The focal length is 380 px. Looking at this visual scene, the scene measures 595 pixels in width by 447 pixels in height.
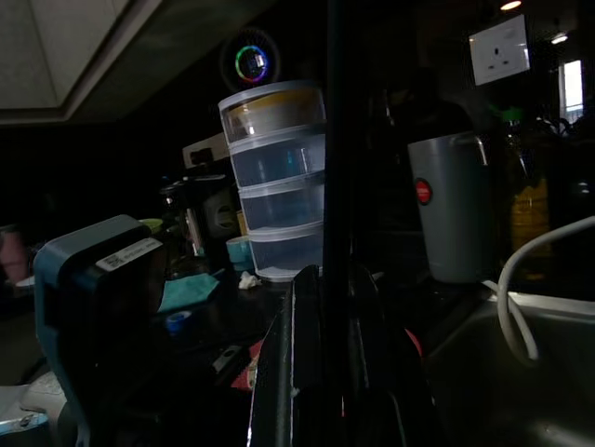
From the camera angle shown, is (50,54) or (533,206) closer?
(533,206)

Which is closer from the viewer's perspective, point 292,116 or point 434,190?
point 434,190

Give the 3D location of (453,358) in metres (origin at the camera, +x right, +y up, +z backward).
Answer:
(0.208, -0.190, -0.487)

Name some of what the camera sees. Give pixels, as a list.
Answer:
- handle (333, 140)

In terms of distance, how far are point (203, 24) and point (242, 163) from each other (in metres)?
0.34

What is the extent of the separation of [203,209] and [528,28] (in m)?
0.76

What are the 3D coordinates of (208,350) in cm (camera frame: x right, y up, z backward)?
(-12.8, -19.8, -53.9)

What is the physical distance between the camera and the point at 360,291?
8.3 cm

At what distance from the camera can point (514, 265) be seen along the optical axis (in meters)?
0.41

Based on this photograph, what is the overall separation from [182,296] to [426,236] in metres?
0.50

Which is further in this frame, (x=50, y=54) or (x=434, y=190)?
(x=50, y=54)

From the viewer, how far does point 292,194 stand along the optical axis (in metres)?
0.76

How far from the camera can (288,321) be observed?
0.07 m

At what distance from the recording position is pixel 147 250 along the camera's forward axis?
177 millimetres

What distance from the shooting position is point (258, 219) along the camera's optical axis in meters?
0.79

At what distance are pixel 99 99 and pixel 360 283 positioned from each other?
4.449 feet

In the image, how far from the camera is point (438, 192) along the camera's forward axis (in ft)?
1.86

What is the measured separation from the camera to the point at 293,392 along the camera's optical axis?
0.207ft
